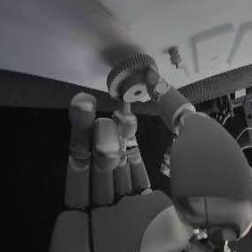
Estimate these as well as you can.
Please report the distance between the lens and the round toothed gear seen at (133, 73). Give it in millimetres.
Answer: about 116 mm
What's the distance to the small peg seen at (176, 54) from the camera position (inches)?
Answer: about 4.8 in
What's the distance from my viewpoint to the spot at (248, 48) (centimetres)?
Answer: about 10.6 cm
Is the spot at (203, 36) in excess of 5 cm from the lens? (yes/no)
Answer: yes
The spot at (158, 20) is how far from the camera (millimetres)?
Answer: about 87 mm
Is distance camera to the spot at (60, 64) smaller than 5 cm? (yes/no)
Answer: no
